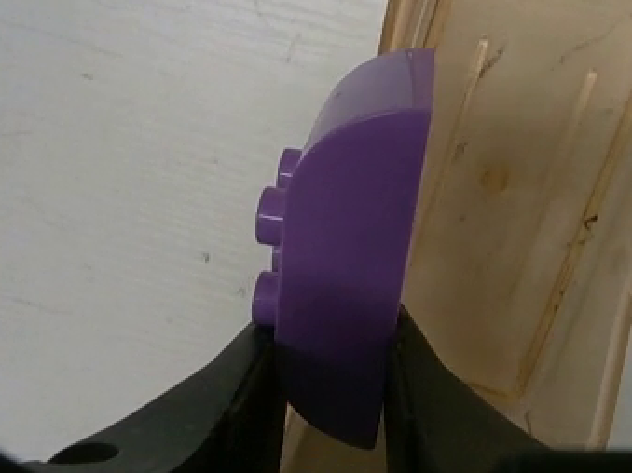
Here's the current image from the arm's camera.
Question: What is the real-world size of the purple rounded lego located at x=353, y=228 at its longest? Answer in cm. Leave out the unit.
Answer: 6.2

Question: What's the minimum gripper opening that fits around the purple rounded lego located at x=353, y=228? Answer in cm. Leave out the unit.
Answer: 2.6

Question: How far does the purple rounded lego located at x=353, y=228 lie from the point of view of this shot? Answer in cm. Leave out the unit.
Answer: 11.3

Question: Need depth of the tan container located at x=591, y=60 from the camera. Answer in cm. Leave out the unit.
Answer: 20.9

